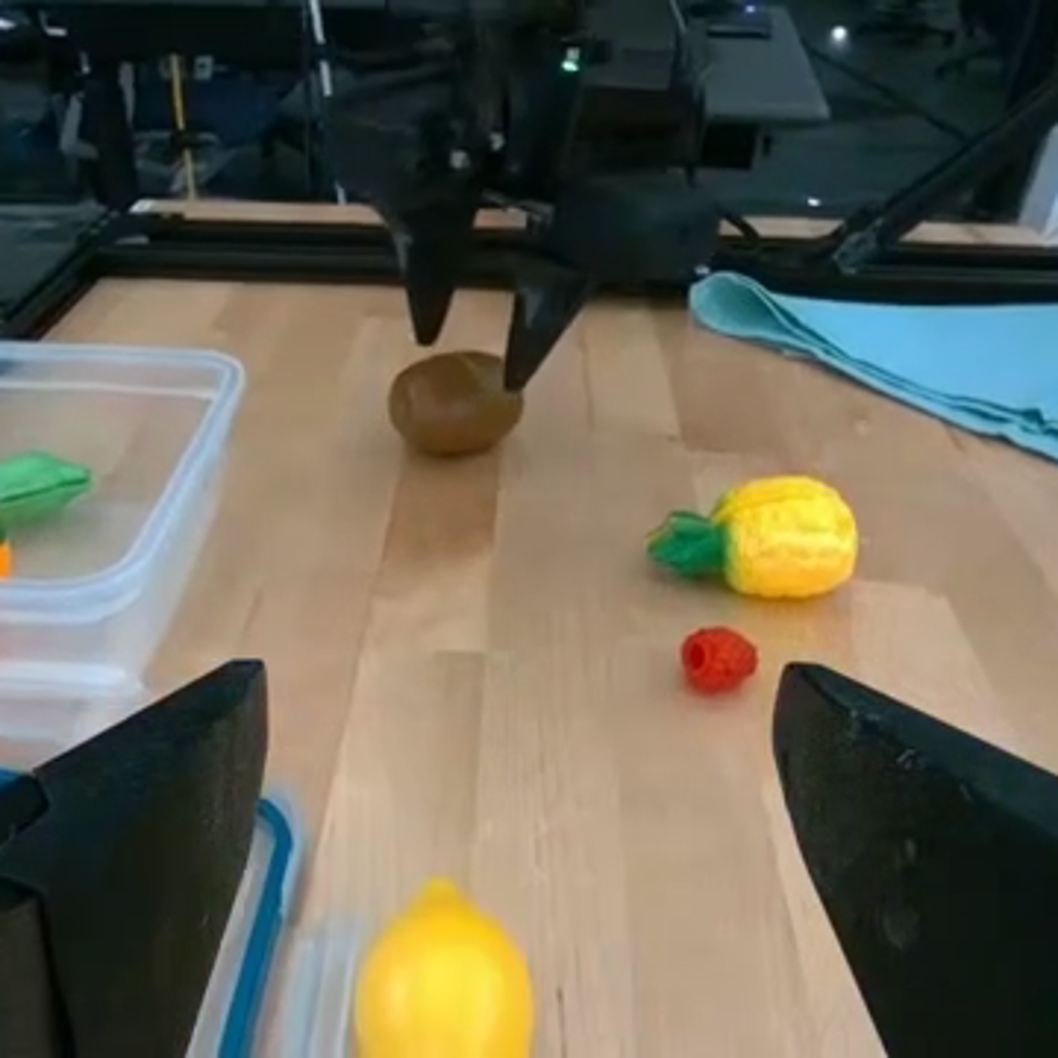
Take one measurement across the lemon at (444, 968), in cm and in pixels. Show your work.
True span ~ 3.8 cm
Opposite edges: (362, 968), (527, 968)
Apparent span = 527 - 362 = 165 px
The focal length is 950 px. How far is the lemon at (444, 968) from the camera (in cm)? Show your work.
Distance = focal length * true span / apparent span = 950 * 3.8 / 165 = 21.9 cm
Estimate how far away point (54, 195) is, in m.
3.280
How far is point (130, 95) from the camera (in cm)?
220.4
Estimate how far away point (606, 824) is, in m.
0.294
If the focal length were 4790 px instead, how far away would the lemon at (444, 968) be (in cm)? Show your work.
Distance = focal length * true span / apparent span = 4790 * 3.8 / 165 = 110.3 cm
